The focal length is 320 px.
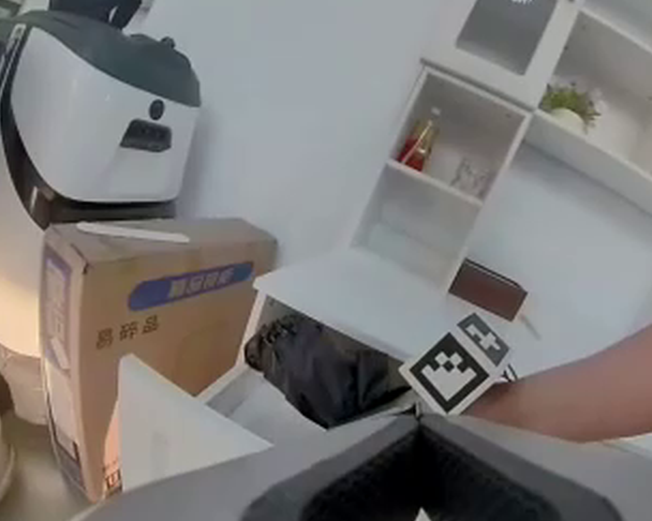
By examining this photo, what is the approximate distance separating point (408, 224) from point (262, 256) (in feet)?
1.48

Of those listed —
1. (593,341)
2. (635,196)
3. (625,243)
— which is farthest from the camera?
(593,341)

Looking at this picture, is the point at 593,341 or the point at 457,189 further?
the point at 593,341

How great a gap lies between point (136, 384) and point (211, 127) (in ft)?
3.64

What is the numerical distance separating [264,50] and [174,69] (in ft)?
1.30

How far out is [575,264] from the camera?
80.7 centimetres

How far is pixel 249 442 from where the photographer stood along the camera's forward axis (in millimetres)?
248

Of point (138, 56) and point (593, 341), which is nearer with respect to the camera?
point (138, 56)

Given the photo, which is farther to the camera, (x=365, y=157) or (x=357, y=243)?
(x=365, y=157)

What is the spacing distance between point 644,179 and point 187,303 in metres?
1.15

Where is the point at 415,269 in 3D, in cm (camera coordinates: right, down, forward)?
(26.7, 2.7, 95.2)

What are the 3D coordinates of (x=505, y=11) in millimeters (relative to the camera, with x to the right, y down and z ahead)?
(393, -603, 567)

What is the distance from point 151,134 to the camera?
82.1 cm

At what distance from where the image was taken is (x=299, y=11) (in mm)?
992

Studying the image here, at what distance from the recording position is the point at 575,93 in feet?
2.08

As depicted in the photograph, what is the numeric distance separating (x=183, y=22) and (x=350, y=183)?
3.403ft

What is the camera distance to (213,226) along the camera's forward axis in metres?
0.90

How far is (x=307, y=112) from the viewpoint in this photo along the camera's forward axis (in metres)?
1.03

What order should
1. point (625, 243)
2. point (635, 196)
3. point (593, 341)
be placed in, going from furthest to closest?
point (593, 341)
point (625, 243)
point (635, 196)

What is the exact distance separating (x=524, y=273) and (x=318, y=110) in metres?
0.85

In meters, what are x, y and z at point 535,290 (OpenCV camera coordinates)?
(0.641, 0.101, 0.863)

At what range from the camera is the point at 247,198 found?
1.14 m

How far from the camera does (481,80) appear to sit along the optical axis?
61.5cm
